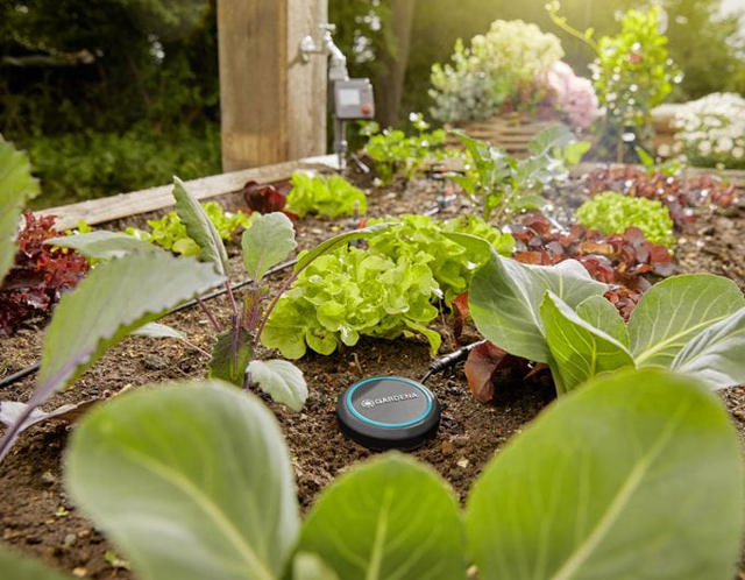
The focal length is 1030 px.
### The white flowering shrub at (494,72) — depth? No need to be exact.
approximately 391 centimeters

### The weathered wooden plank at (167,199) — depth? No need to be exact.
approximately 216 centimeters

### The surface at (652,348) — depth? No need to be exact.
approximately 126 centimeters

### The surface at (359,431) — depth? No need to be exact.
approximately 130 centimeters

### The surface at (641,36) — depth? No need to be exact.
approximately 321 centimeters

